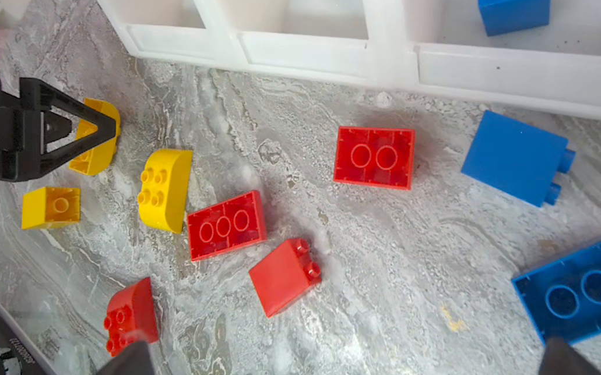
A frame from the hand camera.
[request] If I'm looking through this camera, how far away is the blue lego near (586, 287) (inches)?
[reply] 6.6 inches.
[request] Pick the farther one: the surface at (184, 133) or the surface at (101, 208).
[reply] The surface at (101, 208).
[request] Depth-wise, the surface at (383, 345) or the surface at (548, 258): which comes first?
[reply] The surface at (548, 258).
